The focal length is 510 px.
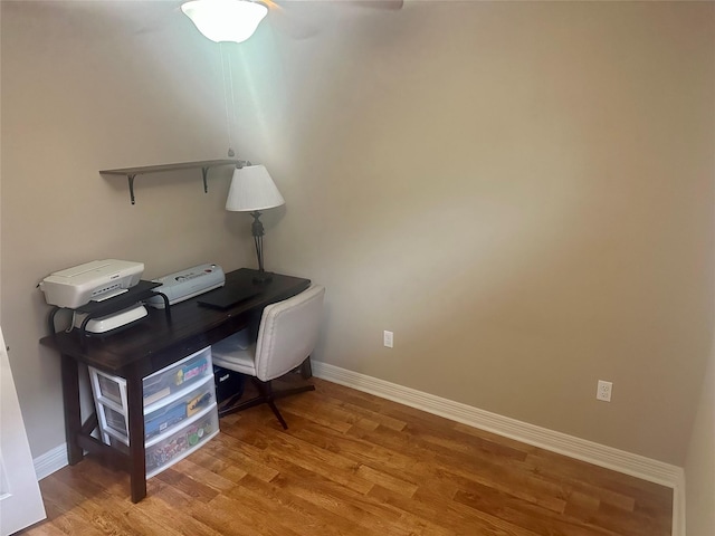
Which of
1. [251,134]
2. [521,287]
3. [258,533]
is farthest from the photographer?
[251,134]

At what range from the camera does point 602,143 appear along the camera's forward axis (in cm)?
207

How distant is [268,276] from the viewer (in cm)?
308

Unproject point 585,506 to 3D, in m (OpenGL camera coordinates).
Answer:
(0.97, -1.01, -2.13)

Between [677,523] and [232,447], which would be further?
[232,447]

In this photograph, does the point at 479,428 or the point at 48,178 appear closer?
the point at 48,178

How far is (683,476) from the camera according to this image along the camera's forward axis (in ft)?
7.19

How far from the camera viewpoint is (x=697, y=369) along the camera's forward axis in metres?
2.08

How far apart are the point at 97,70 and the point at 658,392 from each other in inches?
114

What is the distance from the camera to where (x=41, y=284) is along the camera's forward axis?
222cm

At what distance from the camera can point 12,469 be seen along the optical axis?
1940 mm

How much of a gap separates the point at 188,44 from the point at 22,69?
89 centimetres

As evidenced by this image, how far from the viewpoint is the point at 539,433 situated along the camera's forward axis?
99.4 inches

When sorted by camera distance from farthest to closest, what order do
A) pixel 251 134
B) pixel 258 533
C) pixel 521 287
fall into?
1. pixel 251 134
2. pixel 521 287
3. pixel 258 533

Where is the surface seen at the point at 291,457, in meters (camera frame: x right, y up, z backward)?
(-0.33, -0.93, -2.47)

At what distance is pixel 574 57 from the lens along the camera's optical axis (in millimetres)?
2047

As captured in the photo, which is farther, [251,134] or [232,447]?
[251,134]

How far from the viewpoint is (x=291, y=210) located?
10.0 ft

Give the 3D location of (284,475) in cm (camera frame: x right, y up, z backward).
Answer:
(-34, -96, -235)

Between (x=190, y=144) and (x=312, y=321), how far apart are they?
1.21m

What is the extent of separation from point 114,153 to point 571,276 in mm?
2232

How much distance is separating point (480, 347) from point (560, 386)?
0.41m

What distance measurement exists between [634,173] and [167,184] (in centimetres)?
227
